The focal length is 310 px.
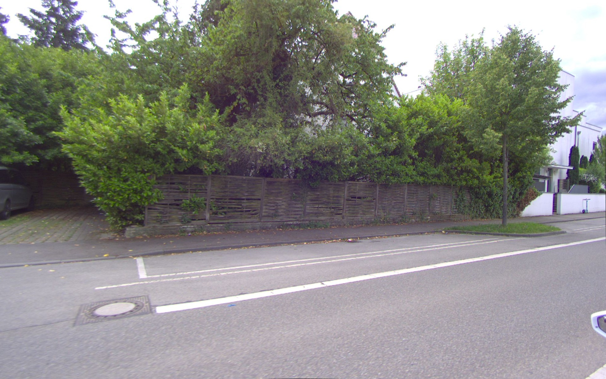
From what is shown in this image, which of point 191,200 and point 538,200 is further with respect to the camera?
point 538,200

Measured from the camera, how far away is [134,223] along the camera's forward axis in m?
8.93

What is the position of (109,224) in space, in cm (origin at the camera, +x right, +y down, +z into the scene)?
(-649, 105, 1029)

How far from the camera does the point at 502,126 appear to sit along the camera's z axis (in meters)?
12.7

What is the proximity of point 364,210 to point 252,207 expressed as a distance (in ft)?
16.0

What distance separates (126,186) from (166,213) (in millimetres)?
1362

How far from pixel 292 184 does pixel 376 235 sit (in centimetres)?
348

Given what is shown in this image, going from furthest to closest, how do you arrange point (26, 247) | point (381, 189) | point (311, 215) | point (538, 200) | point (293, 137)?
point (538, 200)
point (381, 189)
point (311, 215)
point (293, 137)
point (26, 247)

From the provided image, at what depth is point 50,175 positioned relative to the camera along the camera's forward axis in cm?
1539

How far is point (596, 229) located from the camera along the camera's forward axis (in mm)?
13563

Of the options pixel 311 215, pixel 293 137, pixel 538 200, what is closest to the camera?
pixel 293 137

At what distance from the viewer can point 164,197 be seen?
30.1 feet

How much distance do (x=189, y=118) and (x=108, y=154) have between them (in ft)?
7.60

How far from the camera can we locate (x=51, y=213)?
12839mm

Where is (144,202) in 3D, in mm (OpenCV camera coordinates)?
(-4604, 299, 8915)

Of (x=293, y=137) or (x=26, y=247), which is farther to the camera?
(x=293, y=137)

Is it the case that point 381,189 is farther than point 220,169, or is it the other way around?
point 381,189

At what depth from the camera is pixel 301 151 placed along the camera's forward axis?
1013 centimetres

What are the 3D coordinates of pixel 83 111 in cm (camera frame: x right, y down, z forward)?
(-871, -302, 1222)

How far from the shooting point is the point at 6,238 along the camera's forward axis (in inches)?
309

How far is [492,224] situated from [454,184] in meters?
3.29

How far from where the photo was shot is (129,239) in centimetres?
820

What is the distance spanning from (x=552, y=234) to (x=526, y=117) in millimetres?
4443
